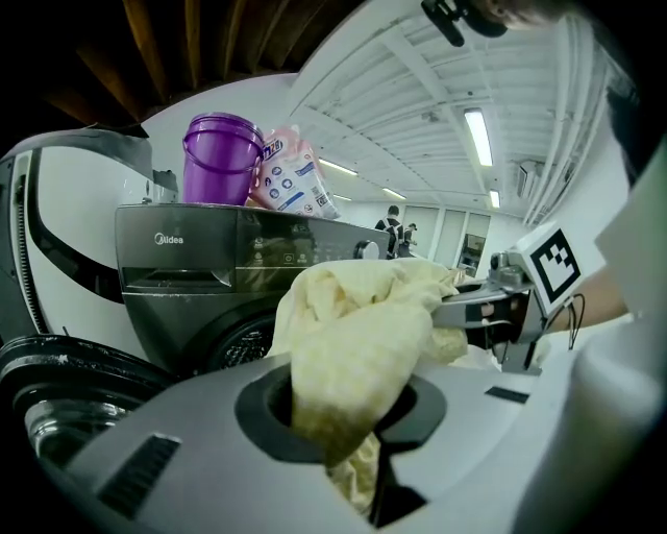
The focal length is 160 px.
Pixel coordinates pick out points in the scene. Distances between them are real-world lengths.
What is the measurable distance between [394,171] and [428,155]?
44.09 inches

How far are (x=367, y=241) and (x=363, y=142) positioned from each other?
121.28 inches

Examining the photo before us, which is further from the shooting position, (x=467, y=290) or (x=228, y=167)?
(x=228, y=167)

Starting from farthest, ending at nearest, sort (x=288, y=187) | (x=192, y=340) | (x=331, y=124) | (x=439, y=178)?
(x=439, y=178), (x=331, y=124), (x=288, y=187), (x=192, y=340)

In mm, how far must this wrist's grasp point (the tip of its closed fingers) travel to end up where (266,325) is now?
233

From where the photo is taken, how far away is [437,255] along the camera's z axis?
472.9 cm

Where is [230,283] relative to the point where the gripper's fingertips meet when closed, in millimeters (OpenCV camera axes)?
(-169, -32, 113)

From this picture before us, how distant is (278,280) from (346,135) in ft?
10.228

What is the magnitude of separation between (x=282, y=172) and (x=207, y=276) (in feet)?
0.822

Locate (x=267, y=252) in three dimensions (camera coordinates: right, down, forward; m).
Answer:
(-0.106, -0.028, 0.242)

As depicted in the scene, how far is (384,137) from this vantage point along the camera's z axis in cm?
210.7

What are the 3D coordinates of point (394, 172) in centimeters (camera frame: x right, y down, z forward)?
(151.7, -239.9, 335.7)

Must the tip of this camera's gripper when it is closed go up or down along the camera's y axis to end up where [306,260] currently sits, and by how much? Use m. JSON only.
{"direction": "up", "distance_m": 0.071}

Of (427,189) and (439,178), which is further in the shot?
(427,189)

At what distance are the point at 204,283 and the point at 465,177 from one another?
13.778ft

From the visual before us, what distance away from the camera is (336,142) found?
256.2cm

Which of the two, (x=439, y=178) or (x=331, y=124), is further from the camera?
(x=439, y=178)

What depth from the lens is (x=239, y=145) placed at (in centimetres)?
21.7

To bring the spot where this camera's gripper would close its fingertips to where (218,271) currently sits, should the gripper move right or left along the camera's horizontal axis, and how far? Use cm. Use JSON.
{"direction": "left", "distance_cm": 18.2}

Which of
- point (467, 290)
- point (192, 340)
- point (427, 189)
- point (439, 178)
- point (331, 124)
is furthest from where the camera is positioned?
point (427, 189)

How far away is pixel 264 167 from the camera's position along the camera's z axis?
0.288 m

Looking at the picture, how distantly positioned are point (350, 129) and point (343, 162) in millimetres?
1376

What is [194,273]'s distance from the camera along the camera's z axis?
0.624ft

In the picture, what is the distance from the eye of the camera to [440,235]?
4.602 meters

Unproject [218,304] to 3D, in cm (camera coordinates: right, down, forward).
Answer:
(-18.6, 5.5, 21.9)

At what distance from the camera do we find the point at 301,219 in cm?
25.9

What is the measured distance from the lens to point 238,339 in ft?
0.854
